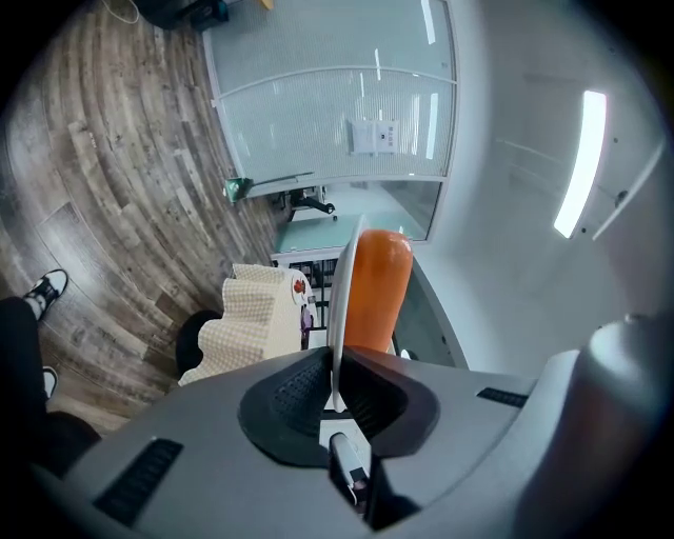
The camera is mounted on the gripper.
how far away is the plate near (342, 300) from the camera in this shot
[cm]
9.5
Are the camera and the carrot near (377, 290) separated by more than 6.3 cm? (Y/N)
Y
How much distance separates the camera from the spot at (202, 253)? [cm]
90.5
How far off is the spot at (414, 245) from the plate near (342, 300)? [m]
2.236
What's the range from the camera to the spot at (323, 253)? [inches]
80.6
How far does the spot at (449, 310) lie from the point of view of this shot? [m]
1.426
